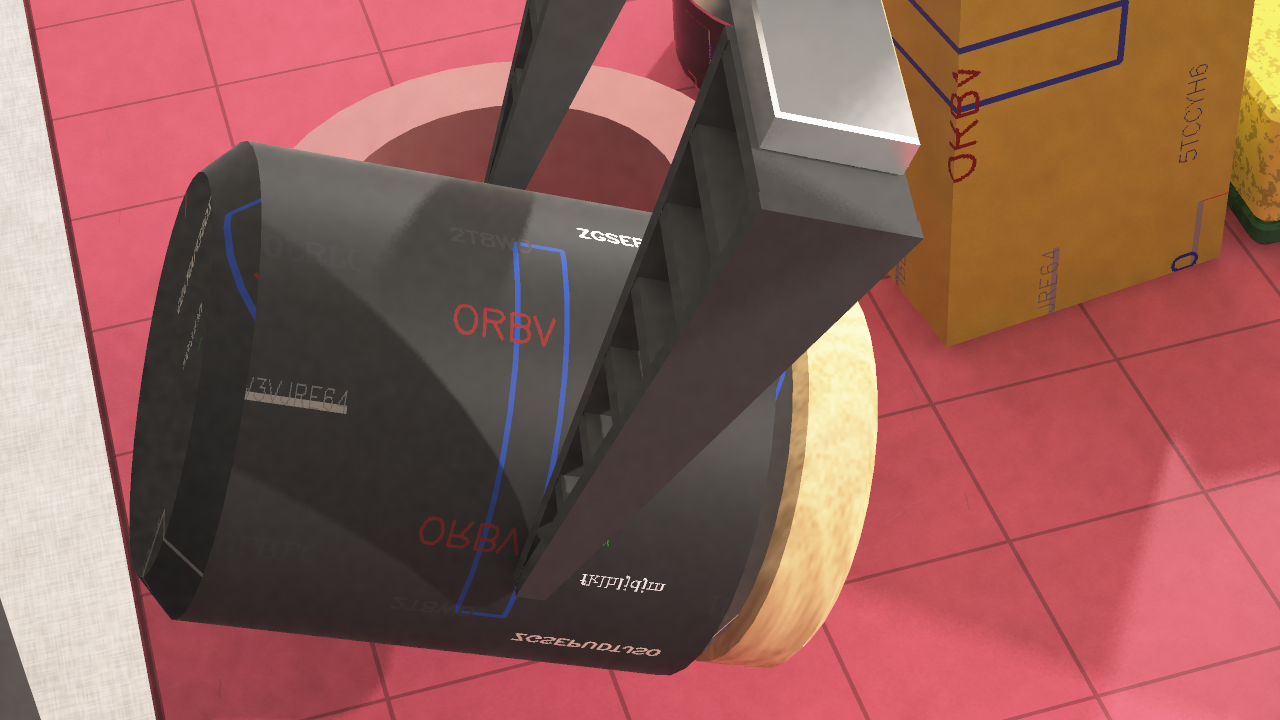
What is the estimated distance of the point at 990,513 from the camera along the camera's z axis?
52.0cm

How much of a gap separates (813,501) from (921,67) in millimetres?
162

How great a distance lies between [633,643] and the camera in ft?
1.297

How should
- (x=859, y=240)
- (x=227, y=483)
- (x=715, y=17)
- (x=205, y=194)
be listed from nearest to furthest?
(x=859, y=240)
(x=227, y=483)
(x=205, y=194)
(x=715, y=17)

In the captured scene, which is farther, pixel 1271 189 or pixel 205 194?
pixel 1271 189

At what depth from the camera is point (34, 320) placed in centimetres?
174.1

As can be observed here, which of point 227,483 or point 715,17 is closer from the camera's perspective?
point 227,483

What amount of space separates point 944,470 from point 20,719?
0.447 metres

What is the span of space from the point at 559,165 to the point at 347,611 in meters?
0.206

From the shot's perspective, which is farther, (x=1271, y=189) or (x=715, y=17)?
(x=715, y=17)

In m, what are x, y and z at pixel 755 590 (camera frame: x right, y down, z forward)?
(0.019, 0.037, 0.396)

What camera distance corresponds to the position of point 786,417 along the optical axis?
15.31 inches

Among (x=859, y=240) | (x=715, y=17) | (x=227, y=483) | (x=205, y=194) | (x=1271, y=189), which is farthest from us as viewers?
(x=715, y=17)

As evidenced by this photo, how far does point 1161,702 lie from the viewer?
18.90 inches

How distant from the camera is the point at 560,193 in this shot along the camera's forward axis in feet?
1.878

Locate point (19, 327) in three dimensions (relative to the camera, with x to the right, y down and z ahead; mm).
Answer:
(-438, -23, 1736)

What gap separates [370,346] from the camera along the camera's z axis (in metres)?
0.364

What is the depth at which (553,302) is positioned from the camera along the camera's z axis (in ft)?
1.239

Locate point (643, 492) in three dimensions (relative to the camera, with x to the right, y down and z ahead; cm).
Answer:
(0.0, 1.8, 34.3)

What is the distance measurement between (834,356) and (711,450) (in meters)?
0.029

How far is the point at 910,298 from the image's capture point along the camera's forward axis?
570 millimetres

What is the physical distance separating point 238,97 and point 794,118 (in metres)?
0.388

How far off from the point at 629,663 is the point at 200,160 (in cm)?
26.9
